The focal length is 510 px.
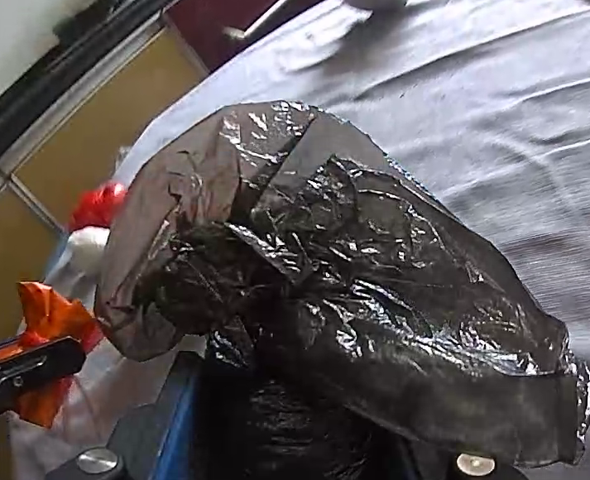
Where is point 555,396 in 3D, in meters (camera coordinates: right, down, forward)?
(0.052, 0.031, 0.088)

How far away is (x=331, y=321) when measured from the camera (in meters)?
0.097

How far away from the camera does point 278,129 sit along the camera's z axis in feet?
0.415

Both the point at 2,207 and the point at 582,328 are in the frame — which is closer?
the point at 582,328

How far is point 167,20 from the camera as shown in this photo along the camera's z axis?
876 mm

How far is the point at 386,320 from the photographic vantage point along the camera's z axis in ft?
0.319

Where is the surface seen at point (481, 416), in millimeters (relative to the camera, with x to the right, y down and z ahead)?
(35, 33, 87)

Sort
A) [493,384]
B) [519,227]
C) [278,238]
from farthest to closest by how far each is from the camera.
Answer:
[519,227], [278,238], [493,384]

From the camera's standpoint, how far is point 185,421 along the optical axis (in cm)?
9.2

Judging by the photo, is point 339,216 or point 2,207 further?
point 2,207

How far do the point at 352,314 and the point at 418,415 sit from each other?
2.4 cm

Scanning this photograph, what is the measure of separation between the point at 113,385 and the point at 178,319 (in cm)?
28.1

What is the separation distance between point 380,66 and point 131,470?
1.563 ft

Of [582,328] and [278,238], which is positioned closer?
[278,238]

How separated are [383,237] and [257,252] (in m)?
0.028

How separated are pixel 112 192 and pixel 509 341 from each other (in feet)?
1.749

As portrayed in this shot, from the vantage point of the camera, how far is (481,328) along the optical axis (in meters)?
0.097

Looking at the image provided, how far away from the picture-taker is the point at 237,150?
124 millimetres

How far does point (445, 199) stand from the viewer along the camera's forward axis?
0.303m

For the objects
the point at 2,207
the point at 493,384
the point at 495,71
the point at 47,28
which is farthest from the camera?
the point at 47,28

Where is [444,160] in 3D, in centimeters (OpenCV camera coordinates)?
(10.1, -5.3, 33.0)

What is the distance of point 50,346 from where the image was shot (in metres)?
0.218

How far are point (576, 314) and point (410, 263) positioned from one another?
0.466ft
